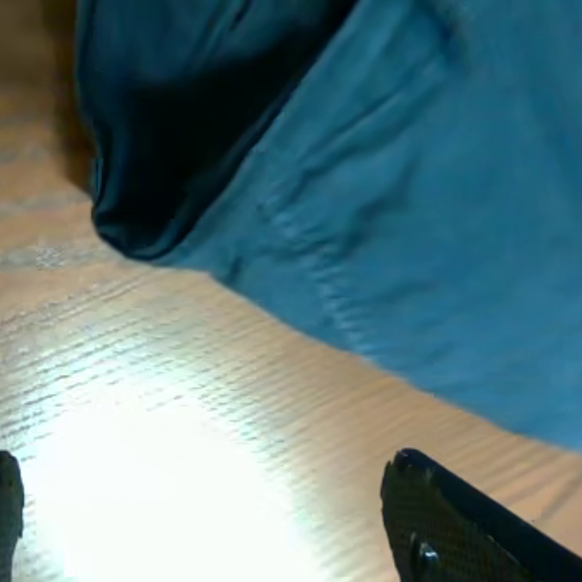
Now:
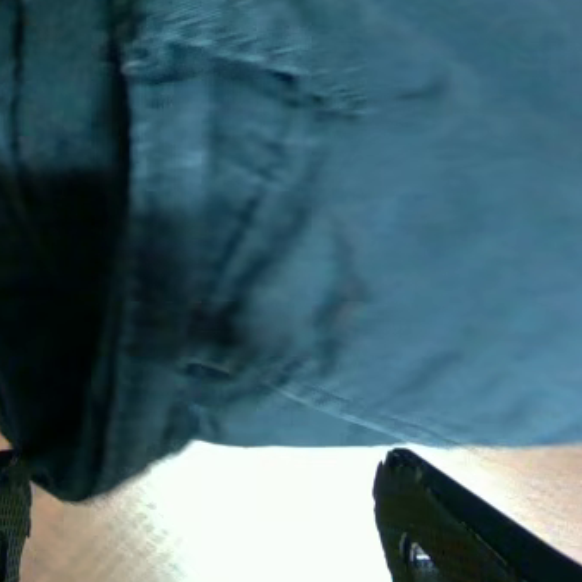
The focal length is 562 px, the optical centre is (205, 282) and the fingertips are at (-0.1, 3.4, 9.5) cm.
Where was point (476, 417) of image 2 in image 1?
[404, 347]
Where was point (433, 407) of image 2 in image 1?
[385, 323]
